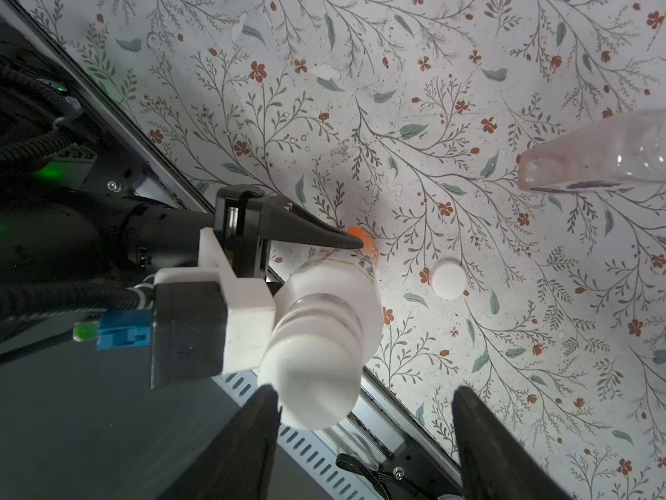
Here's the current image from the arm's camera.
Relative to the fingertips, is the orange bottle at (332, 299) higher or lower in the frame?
Higher
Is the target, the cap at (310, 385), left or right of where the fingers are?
Left
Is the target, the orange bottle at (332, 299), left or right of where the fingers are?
Left
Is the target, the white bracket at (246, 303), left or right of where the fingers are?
Left
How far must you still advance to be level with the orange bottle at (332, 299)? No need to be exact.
Approximately 4 centimetres
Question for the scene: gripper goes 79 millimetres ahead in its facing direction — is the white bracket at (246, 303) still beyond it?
Nope
